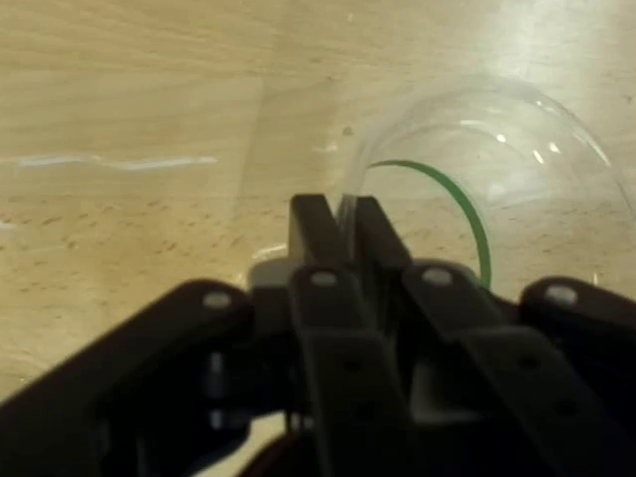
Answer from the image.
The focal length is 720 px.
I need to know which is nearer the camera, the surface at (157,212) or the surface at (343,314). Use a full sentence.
Looking at the surface at (157,212) and the surface at (343,314), what sits nearer the lens is the surface at (343,314).
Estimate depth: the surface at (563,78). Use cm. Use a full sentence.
The surface at (563,78) is at a depth of 27.8 cm.
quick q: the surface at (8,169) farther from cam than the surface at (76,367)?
Yes
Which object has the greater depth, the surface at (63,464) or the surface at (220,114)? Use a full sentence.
Of the surface at (63,464) and the surface at (220,114), the one with the larger depth is the surface at (220,114).
